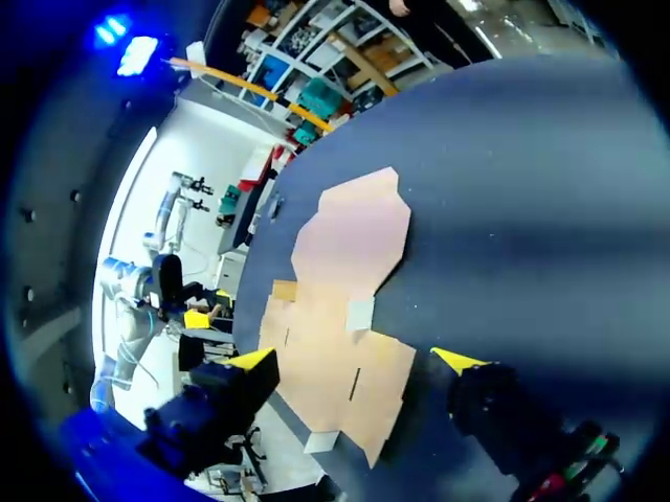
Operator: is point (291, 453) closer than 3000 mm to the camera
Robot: Yes
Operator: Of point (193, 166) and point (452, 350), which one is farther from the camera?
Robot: Point (193, 166)
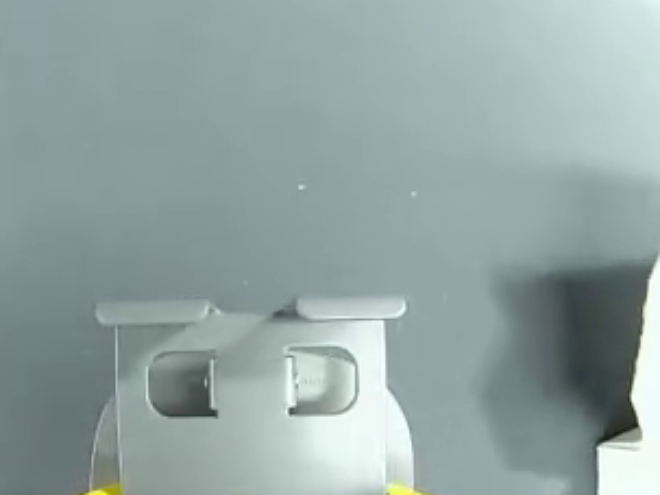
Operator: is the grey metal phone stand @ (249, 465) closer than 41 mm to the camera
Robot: No
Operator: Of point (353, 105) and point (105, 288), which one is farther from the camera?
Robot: Point (353, 105)
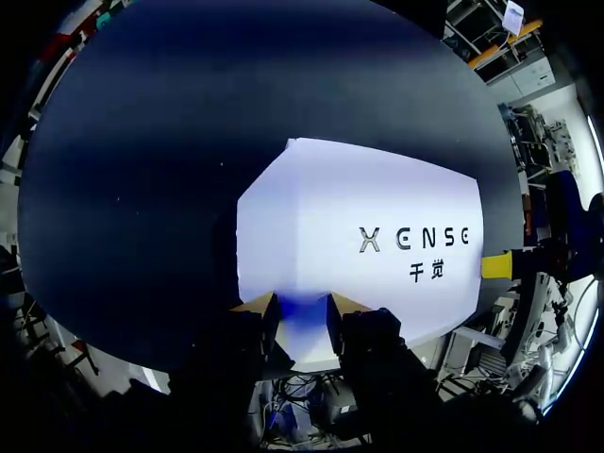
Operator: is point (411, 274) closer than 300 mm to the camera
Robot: Yes
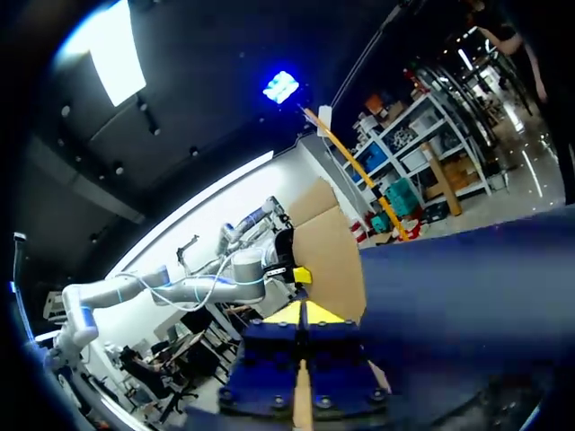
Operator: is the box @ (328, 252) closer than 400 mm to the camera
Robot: Yes
